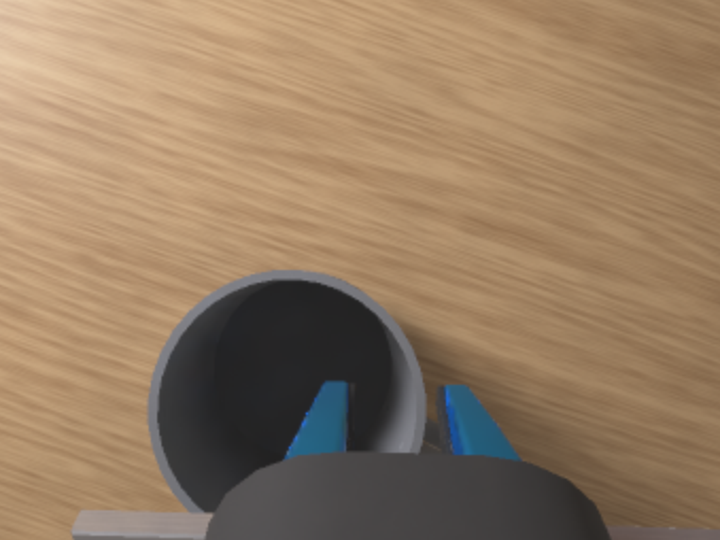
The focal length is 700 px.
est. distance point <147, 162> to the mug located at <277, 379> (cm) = 11.7
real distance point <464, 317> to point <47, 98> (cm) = 22.0
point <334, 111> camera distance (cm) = 32.7
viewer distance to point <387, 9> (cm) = 32.8
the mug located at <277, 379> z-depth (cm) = 32.1
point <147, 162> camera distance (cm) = 32.4
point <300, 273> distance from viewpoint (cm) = 22.2
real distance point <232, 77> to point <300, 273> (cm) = 14.5
